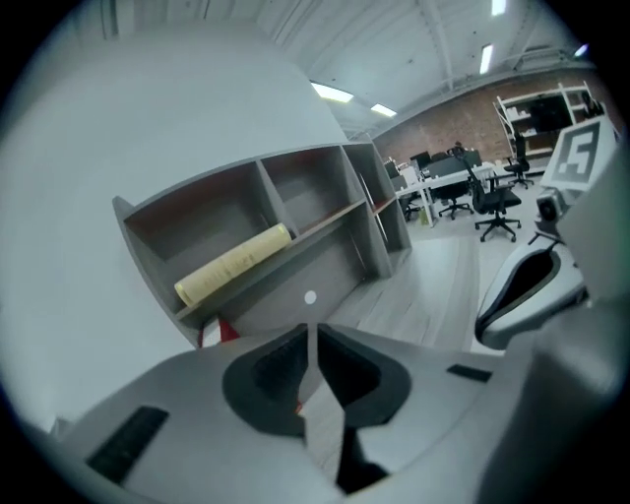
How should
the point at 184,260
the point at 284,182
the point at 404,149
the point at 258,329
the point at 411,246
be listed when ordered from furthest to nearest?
the point at 404,149 > the point at 411,246 > the point at 284,182 > the point at 258,329 > the point at 184,260

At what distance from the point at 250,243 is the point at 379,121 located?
18.220ft

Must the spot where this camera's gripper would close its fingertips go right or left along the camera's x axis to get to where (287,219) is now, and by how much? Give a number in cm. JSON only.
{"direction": "left", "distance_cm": 7.0}

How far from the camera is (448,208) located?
7.465ft

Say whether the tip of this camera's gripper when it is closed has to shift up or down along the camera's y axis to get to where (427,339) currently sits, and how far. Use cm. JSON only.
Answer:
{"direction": "down", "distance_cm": 16.2}

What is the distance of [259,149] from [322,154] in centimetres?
21.4

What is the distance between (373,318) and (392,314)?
2.38 inches

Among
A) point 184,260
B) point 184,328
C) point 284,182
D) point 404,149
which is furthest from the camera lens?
point 404,149

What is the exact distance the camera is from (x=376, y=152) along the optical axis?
56.7 centimetres

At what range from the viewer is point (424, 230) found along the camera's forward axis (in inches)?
88.84

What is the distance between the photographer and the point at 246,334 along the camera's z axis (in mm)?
373

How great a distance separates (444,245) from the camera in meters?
0.557

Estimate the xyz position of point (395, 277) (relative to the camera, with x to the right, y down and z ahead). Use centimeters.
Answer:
(33.0, 10.6, 56.4)

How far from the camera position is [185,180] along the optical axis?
0.210 metres

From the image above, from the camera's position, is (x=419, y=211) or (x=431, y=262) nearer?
(x=431, y=262)

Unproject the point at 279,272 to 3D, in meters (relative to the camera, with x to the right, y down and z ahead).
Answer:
(-0.113, 0.065, 0.456)

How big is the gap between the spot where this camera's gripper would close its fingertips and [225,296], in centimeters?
34.3

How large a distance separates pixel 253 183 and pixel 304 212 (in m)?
0.204

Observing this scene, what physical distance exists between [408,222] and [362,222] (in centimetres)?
305.1

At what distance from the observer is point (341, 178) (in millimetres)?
508

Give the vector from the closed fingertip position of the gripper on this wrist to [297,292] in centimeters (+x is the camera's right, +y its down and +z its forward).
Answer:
(-6.7, 8.7, 38.2)

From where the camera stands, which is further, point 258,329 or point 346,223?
point 346,223

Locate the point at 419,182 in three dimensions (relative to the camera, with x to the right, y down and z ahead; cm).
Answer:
(171.2, -113.1, 200.4)

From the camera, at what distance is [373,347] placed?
6.8cm

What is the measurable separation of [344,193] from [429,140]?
16.840 feet

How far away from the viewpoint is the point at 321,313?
54.0 centimetres

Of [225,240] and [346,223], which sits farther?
[346,223]
